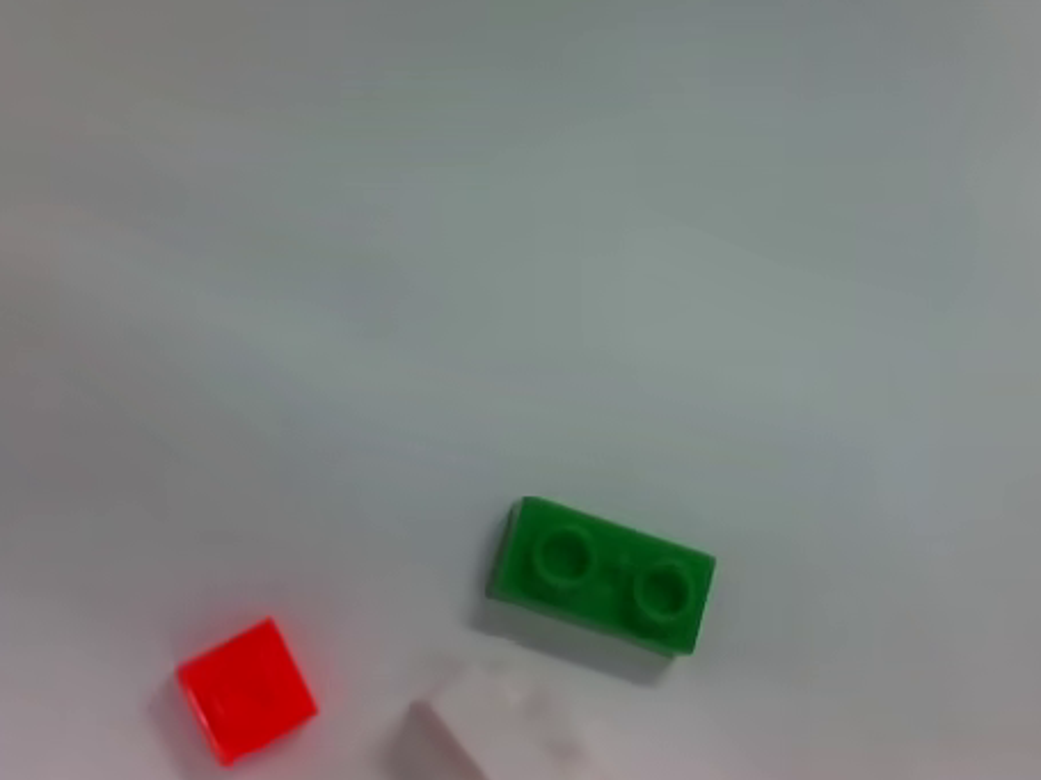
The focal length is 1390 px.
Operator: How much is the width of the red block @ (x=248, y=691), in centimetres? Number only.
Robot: 1.5
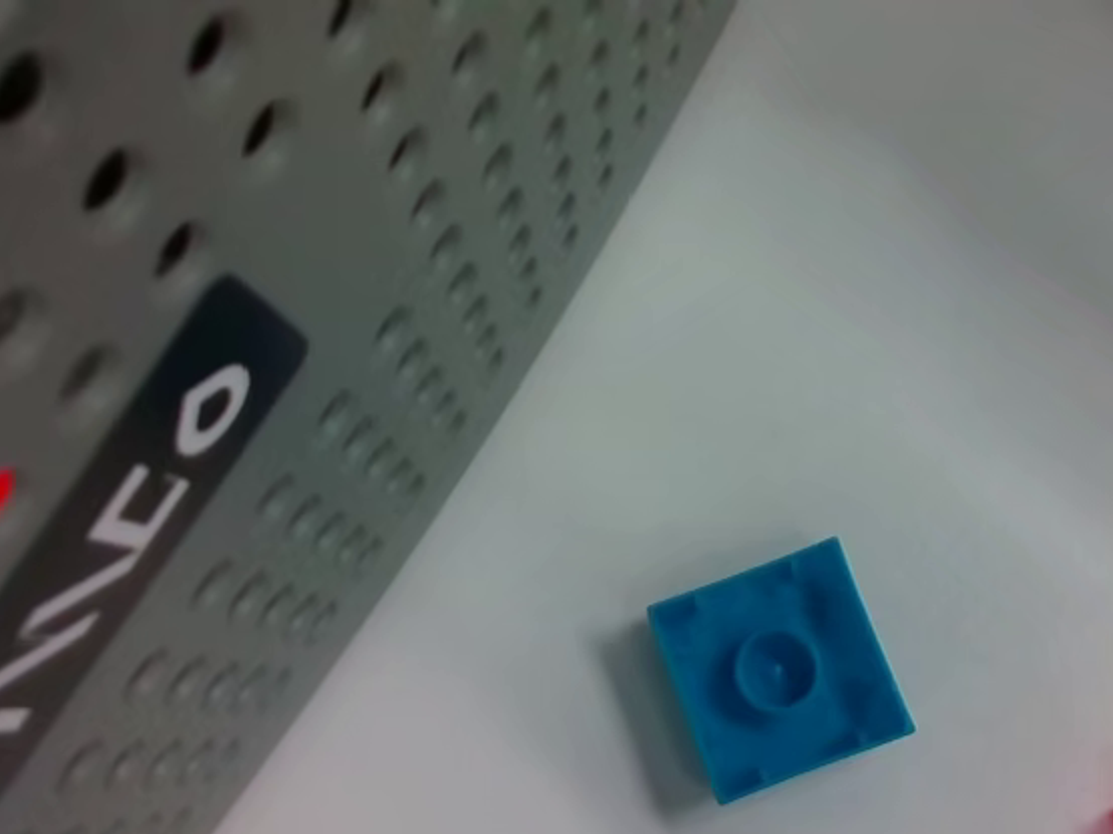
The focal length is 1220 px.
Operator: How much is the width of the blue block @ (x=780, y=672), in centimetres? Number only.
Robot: 3.2
